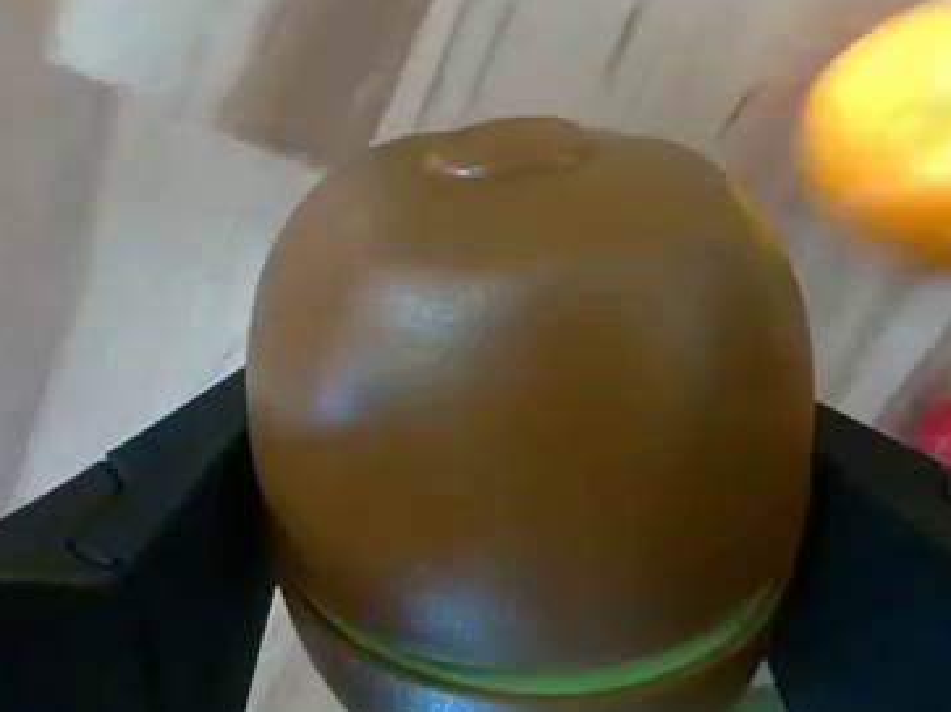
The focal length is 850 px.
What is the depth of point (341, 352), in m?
0.069
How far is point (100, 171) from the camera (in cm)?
12.1
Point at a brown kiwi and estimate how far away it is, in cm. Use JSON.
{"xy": [530, 399], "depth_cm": 6.4}
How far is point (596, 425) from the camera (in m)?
0.064
